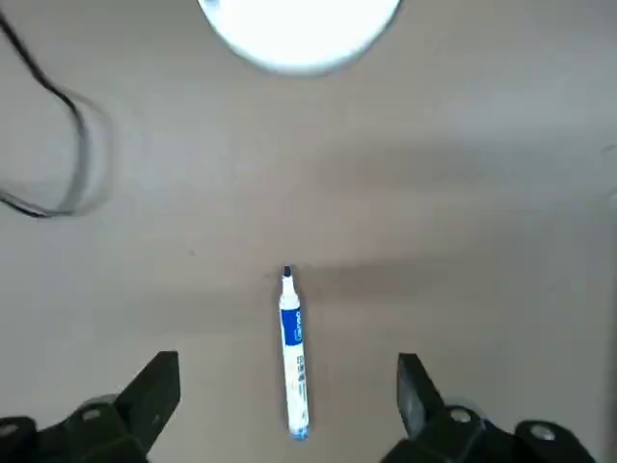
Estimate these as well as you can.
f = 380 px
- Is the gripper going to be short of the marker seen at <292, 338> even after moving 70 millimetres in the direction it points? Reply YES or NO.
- YES
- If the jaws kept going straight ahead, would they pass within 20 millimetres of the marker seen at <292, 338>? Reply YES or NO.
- NO
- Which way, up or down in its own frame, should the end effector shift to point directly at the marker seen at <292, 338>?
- down
